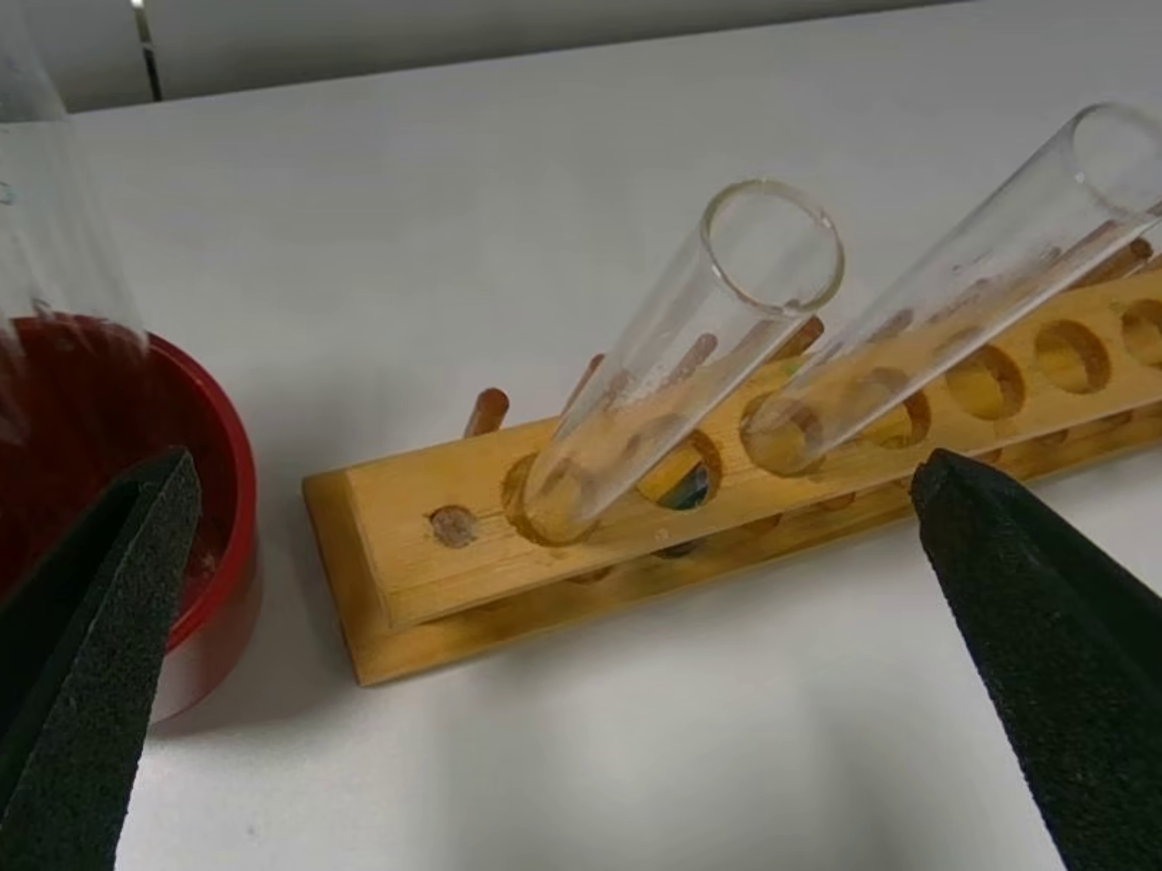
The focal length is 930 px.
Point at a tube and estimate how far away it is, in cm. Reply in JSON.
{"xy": [1102, 180], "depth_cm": 12.4}
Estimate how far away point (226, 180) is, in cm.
31.7
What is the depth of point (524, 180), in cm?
33.6
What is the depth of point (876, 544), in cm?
30.9
